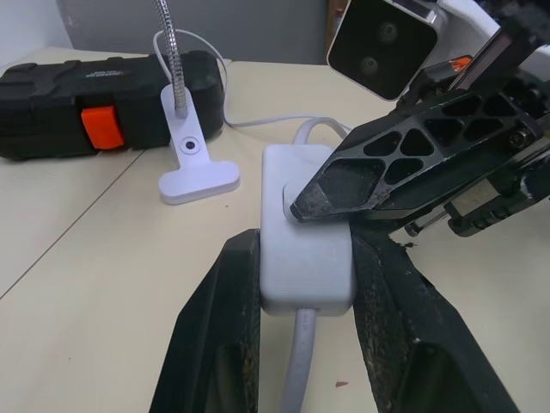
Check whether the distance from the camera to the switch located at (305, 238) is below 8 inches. yes
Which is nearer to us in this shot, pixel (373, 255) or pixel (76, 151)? pixel (373, 255)
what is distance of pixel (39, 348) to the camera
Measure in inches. 7.9
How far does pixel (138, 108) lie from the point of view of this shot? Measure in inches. 13.1
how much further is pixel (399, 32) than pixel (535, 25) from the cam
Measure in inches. 1.8
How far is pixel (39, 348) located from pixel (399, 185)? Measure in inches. 8.9
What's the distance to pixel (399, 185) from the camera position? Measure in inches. 3.6
